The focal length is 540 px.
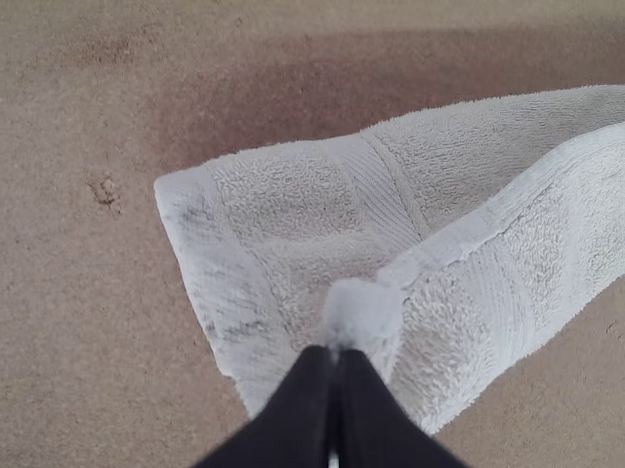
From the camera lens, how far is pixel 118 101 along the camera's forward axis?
0.219 m

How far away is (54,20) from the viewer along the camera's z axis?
0.214 m

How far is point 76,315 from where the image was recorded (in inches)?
8.01

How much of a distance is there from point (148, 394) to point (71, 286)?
5.7 centimetres

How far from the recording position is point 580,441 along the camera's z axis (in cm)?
26.1

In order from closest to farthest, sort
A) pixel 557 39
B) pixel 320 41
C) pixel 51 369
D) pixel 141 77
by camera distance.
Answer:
1. pixel 51 369
2. pixel 141 77
3. pixel 320 41
4. pixel 557 39

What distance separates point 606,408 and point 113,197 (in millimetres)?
287

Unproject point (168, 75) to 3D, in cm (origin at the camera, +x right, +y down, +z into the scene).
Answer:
(-7.7, -7.7, 22.6)

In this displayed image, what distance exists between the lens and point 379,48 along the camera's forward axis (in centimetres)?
25.5

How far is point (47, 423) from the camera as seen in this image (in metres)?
0.192

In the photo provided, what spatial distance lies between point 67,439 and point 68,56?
7.04 inches

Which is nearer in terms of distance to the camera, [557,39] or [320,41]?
[320,41]

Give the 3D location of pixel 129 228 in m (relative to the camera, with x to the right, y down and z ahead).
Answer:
(-0.088, -0.006, 0.214)

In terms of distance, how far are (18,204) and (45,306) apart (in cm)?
4.8

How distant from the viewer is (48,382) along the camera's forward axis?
0.196 meters

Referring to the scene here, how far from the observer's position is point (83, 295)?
0.205m

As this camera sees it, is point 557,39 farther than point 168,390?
Yes

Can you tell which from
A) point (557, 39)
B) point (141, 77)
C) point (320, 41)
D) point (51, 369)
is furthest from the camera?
point (557, 39)

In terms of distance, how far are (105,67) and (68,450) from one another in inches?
6.96

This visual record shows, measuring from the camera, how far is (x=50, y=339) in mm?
199

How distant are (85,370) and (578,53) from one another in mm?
329

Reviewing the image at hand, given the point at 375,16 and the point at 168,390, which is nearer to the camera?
the point at 168,390

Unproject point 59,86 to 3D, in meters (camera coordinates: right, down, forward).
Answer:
(-0.131, -0.074, 0.212)
